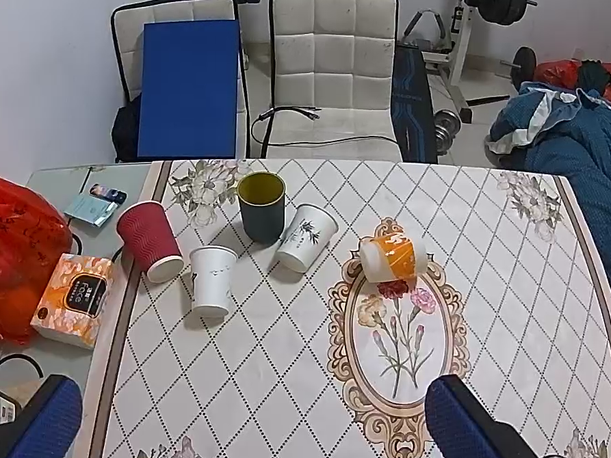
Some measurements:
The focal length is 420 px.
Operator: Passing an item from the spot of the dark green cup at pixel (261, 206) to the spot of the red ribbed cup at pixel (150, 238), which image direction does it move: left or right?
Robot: left
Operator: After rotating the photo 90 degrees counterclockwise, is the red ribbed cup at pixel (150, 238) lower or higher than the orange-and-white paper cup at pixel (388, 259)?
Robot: lower
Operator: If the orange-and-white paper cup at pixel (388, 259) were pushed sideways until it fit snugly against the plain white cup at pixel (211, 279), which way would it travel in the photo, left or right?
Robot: left
